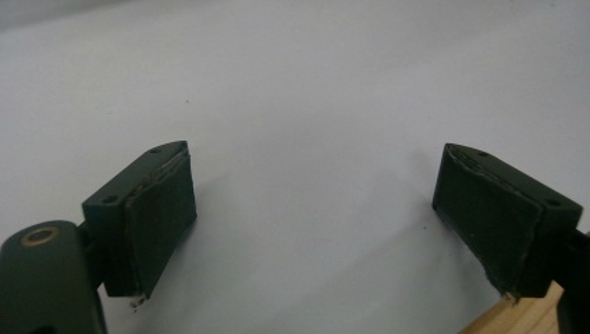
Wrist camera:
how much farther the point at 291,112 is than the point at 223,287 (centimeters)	3.9
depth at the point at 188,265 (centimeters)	9.0
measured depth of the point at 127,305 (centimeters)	8.3
